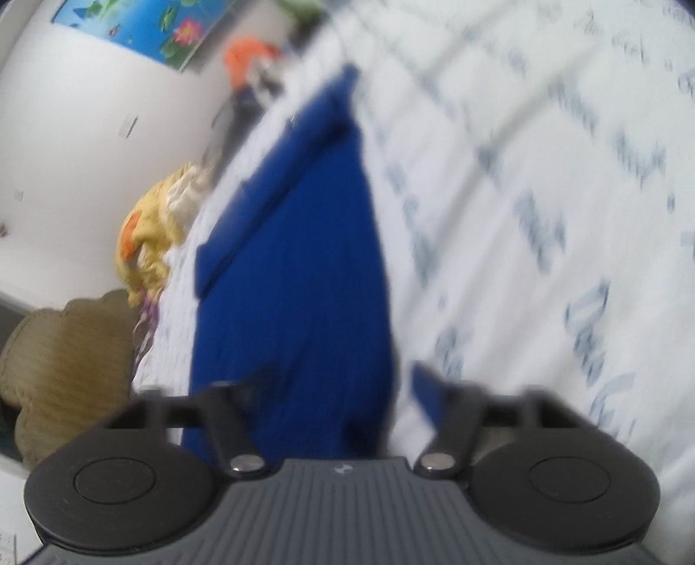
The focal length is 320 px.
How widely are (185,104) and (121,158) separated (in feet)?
2.075

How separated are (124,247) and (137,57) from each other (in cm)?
173.9

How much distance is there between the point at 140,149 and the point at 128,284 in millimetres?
1450

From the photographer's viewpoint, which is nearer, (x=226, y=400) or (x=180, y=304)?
(x=226, y=400)

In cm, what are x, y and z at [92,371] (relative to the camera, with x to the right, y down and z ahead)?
(-140.0, 43.8, 133.7)

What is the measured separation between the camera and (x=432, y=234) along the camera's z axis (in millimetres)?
166

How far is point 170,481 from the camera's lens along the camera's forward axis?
0.046m

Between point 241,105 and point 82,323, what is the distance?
1.730 meters

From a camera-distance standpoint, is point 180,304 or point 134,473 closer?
point 134,473

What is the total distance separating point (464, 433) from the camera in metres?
0.066

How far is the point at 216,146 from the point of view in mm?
895

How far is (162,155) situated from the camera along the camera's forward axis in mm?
2009

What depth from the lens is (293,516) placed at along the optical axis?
43 mm

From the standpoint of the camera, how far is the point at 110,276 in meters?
2.210

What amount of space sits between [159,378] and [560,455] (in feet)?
2.107

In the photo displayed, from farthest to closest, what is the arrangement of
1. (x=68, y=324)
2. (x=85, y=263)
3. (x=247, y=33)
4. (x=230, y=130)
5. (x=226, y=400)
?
(x=85, y=263) → (x=247, y=33) → (x=68, y=324) → (x=230, y=130) → (x=226, y=400)

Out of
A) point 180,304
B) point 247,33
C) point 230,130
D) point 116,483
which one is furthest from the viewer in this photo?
point 247,33

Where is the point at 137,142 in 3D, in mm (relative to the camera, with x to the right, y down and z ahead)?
(-1564, -1126, 1862)

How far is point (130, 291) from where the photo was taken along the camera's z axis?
3.855 feet

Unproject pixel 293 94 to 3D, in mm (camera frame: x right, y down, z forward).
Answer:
(-84, -316, 443)

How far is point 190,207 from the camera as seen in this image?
97.2cm

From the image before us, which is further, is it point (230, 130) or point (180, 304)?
point (230, 130)

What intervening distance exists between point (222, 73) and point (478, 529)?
2659 mm
